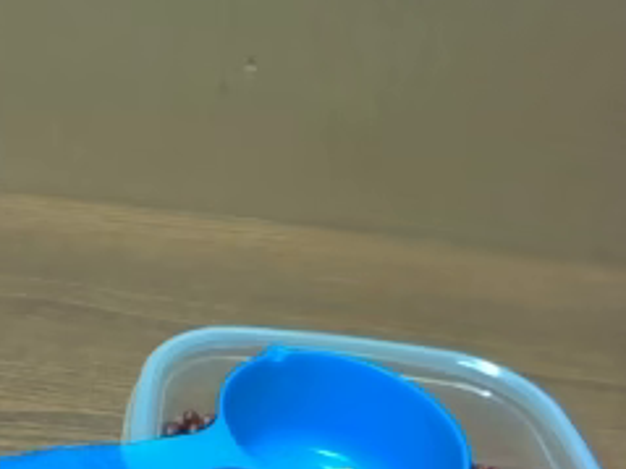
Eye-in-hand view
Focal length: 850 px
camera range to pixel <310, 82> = 58.7 cm
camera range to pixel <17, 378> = 40.5 cm
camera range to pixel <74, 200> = 60.7 cm
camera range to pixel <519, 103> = 60.4 cm
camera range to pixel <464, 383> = 35.2 cm
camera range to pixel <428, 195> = 62.6 cm
